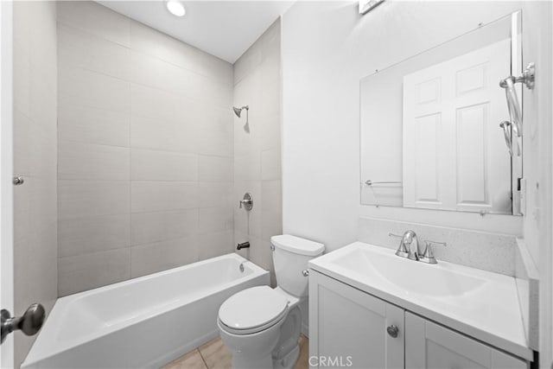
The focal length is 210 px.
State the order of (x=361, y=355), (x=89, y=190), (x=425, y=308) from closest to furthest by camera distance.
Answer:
(x=425, y=308) → (x=361, y=355) → (x=89, y=190)

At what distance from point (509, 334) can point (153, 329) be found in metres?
1.66

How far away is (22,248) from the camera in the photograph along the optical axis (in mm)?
944

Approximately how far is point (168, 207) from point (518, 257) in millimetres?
2212

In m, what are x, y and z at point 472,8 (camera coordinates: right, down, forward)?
(0.82, -0.74, 0.88)

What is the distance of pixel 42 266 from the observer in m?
1.21

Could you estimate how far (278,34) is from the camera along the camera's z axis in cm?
182

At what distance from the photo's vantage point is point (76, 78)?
155cm

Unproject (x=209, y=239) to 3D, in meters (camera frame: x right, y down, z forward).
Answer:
(-0.71, 0.59, 2.24)

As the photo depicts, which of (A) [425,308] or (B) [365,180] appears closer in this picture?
(A) [425,308]

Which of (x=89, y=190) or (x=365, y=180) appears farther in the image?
(x=89, y=190)

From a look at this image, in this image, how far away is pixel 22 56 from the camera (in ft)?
3.21

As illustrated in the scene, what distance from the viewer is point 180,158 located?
203 cm

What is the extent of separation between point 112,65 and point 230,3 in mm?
1063

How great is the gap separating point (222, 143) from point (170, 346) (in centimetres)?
179

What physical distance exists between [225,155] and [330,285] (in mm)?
1822

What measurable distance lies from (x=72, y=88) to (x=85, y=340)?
1654mm

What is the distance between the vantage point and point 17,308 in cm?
89

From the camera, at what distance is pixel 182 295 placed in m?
1.96

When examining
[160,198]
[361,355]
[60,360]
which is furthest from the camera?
[160,198]

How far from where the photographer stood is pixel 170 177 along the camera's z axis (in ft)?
6.51

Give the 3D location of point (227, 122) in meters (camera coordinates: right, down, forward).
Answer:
(-0.55, -0.70, 2.38)

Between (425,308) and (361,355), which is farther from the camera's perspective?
(361,355)
